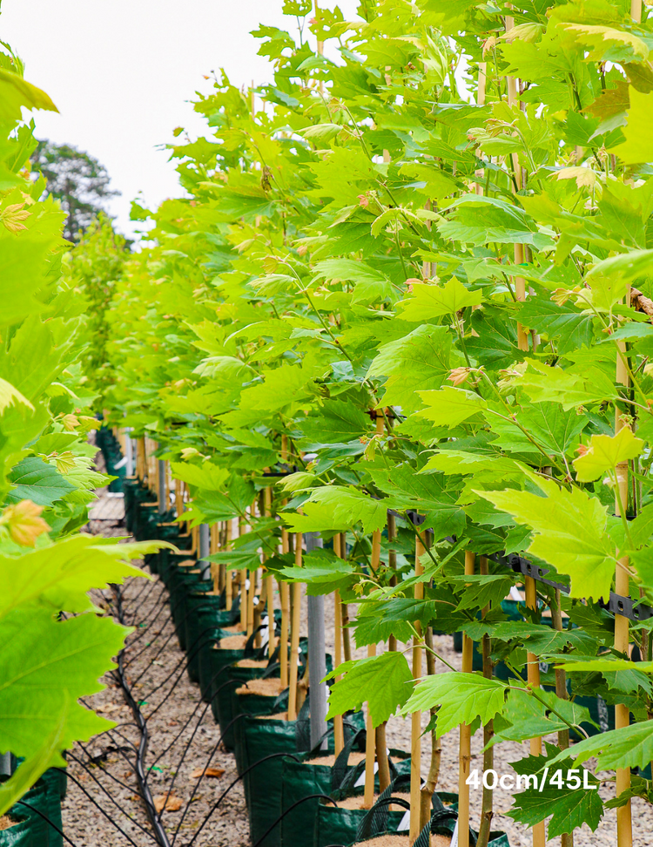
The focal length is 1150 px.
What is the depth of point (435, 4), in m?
2.30
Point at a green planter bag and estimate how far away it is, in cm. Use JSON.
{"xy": [230, 688], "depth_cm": 452.3}
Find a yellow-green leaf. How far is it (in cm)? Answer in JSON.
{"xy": [607, 454], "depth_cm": 178.0}
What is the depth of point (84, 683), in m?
1.51
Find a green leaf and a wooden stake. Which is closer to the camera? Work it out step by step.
Green leaf: at (565, 533), depth ≈ 175.9 cm
Wooden stake: at (368, 721), depth ≈ 298.1 cm
Comparison: 175.9 < 298.1
Closer to the camera: green leaf
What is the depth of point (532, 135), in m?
2.21
